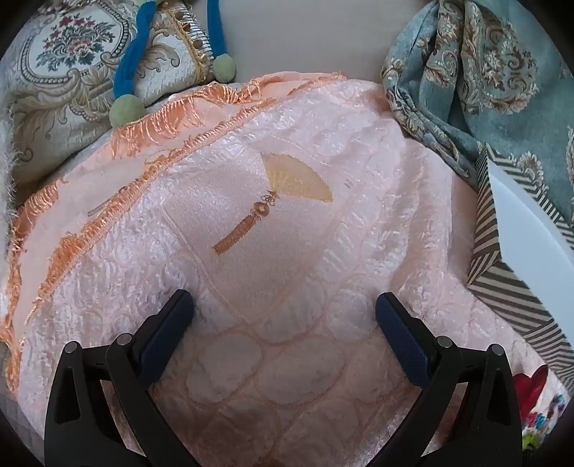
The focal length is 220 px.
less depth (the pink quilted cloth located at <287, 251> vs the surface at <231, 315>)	surface at <231, 315>
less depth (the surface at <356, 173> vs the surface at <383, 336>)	surface at <383, 336>
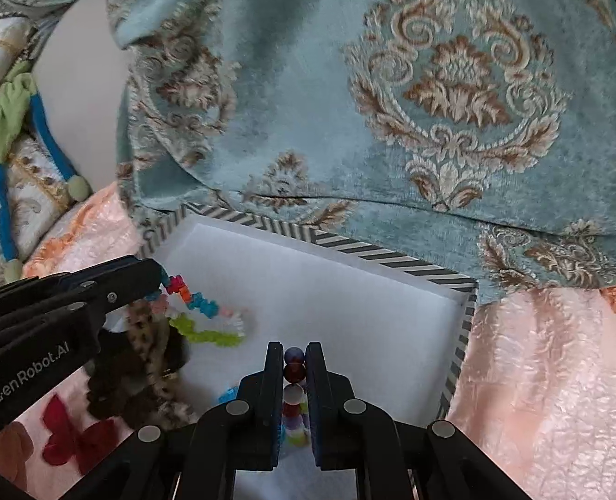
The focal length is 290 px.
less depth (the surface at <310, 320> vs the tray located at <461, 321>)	tray located at <461, 321>
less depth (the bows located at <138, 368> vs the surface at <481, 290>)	bows located at <138, 368>
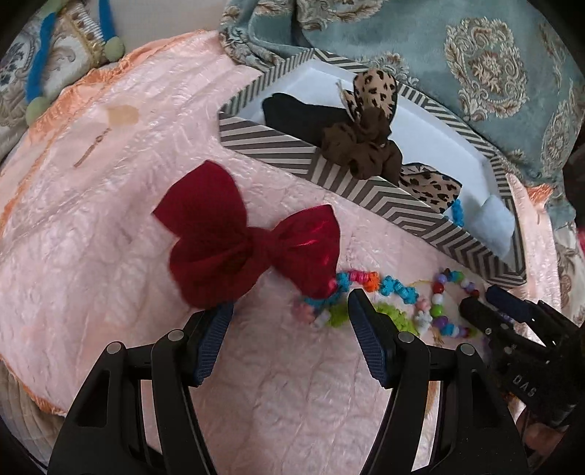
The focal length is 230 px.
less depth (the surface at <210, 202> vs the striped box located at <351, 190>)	surface at <210, 202>
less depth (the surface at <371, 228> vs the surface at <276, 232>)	surface at <276, 232>
